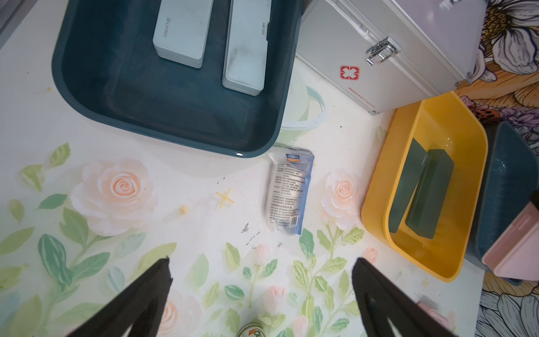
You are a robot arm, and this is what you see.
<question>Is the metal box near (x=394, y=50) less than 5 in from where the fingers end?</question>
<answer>No.</answer>
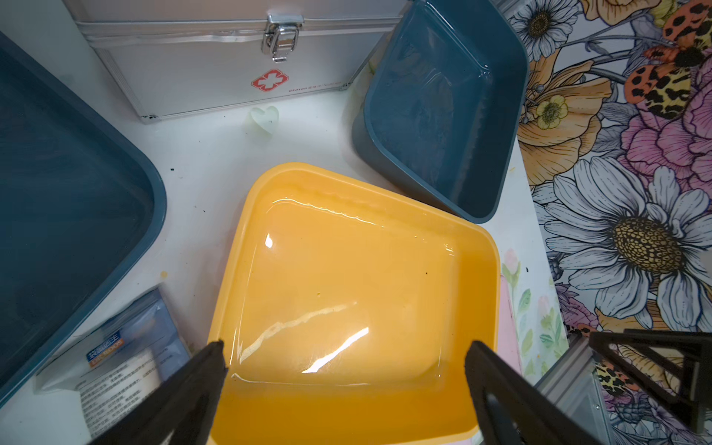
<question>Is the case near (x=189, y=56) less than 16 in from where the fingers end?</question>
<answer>Yes.</answer>
